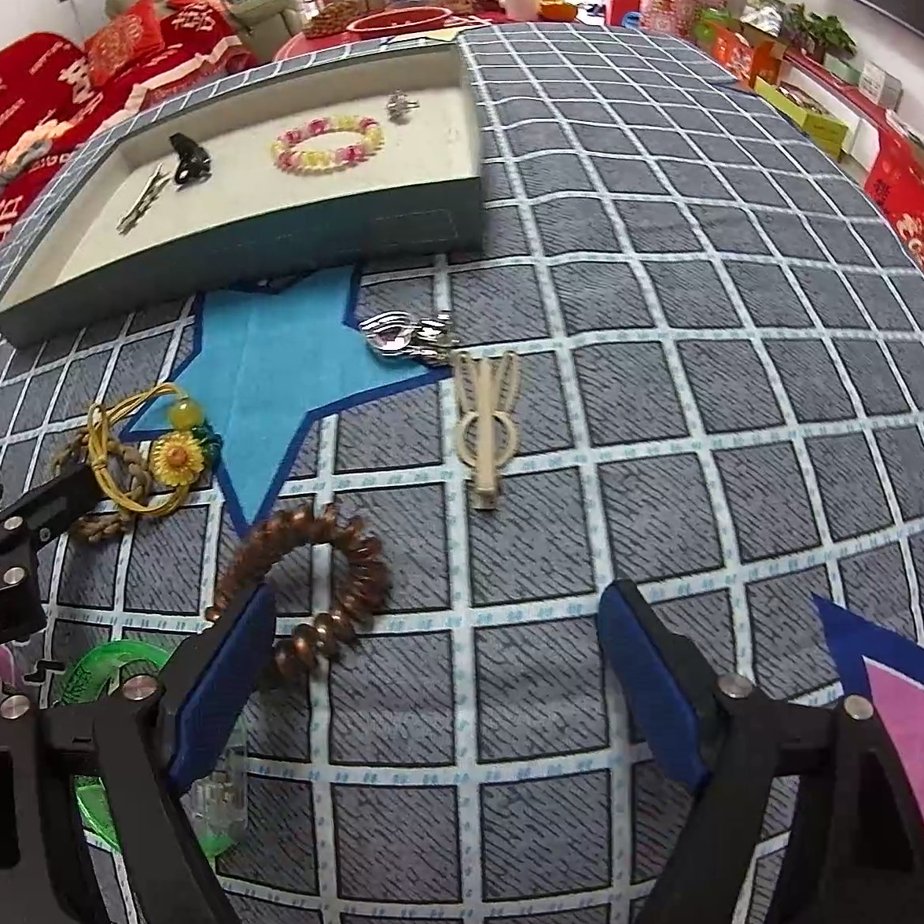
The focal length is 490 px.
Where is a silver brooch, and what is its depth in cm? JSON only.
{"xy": [393, 333], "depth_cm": 16.4}
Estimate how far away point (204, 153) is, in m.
0.247
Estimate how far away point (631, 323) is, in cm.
15.6
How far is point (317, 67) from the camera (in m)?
0.253
